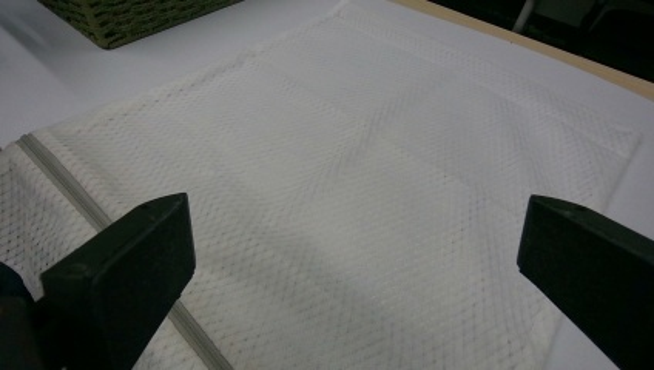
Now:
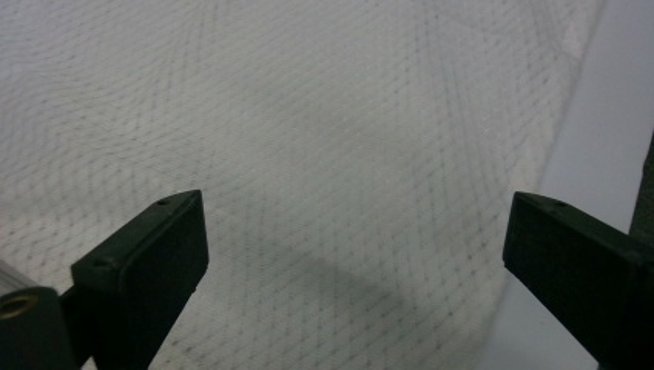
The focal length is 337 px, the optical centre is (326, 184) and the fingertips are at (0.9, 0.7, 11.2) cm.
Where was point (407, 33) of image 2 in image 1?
[464, 205]
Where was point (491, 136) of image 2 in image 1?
[519, 289]
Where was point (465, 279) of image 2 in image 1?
out of view
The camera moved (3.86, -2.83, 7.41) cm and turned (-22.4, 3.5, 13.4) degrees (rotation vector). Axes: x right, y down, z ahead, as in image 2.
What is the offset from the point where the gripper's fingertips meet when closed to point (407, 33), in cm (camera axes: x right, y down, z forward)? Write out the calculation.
In image 1: (464, 205)
Lens distortion: small
With the camera's turn undone = (464, 205) rotated by (22.4, -3.5, -13.4) degrees = (435, 38)
Parallax in x = 435 - 407 = 28 px
Pixels from centre = 435 - 326 = 109 px
Depth = (focal length × move right - pixels from centre × move ahead) / parallax = (337 × 3.86 - 109 × 7.41) / 28 = (1300.82 - 807.69) / 28 = 493.13 / 28 = 17.6 cm
Right of the camera = (x - centre x) × depth / focal length = (407 - 326) × 17.6 / 337 = 4.2 cm
Down from the camera = (y - centre y) × depth / focal length = (33 - 184) × 17.6 / 337 = -7.9 cm
Offset = (right, down, depth) - fingertips = (4.2, -7.9, 17.6) - (0.9, 0.7, 11.2) = (3.3, -8.6, 6.4) cm
Would closing now pinch that exact spot? no
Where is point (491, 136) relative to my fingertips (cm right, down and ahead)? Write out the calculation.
In image 1: (519, 289)
Lens distortion: small
With the camera's turn undone = (519, 289) rotated by (22.4, -3.5, -13.4) degrees = (492, 111)
Parallax in y = 111 - 136 = -25 px
Pixels from centre = 111 - 184 = -73 px
Depth = (focal length × move down - pixels from centre × move ahead) / parallax = (337 × (-2.83) - (-73) × 7.41) / (-25) = (-953.71 - (-540.93)) / (-25) = -412.78 / (-25) = 16.5 cm
Right of the camera = (x - centre x) × depth / focal length = (491 - 326) × 16.5 / 337 = 8.1 cm
Down from the camera = (y - centre y) × depth / focal length = (136 - 184) × 16.5 / 337 = -2.4 cm
Offset = (right, down, depth) - fingertips = (8.1, -2.4, 16.5) - (0.9, 0.7, 11.2) = (7.2, -3.1, 5.3) cm
Would closing now pinch that exact spot? no
